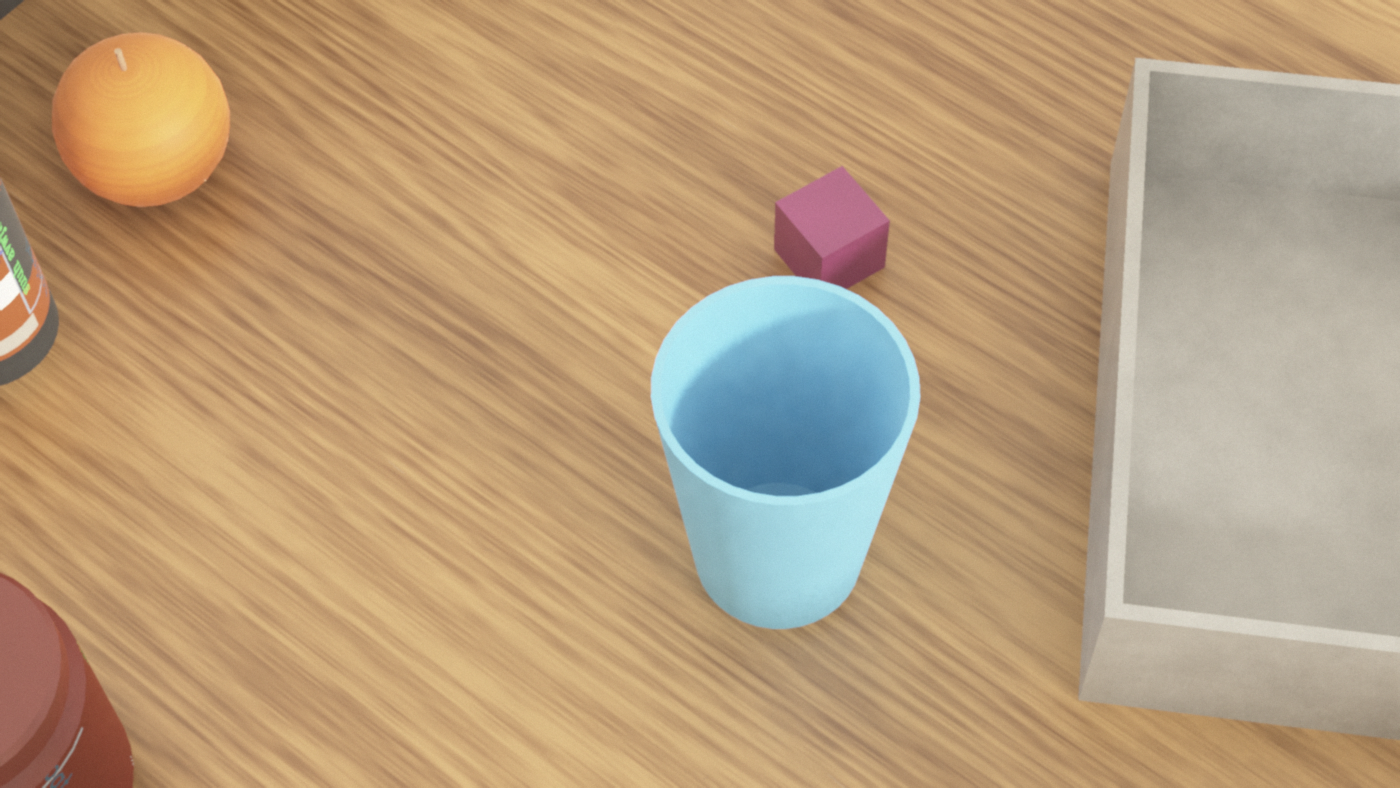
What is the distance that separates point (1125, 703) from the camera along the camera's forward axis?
794 millimetres

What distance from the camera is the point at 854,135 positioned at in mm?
925

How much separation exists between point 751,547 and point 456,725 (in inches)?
5.03

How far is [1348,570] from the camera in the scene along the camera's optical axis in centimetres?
81.9

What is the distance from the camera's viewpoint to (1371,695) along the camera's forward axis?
763 mm

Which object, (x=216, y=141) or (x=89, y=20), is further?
(x=89, y=20)

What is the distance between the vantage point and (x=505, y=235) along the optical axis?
35.48 inches

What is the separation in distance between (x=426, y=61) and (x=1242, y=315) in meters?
0.340

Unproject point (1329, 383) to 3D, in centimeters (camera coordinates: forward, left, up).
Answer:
(85.9, -23.2, 0.4)

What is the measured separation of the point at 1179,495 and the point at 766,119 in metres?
0.227

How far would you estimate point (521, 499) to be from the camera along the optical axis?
2.756 ft

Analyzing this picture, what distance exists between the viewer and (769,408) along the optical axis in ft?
2.636

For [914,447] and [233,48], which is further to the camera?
[233,48]

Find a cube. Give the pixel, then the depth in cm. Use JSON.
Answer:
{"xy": [831, 231], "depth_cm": 86.3}

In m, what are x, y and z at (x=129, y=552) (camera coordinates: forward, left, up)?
(0.830, 0.203, -0.056)

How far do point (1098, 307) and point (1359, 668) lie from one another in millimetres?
190

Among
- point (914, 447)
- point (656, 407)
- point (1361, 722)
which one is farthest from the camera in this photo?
point (914, 447)

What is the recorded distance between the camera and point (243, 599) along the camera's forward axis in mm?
820
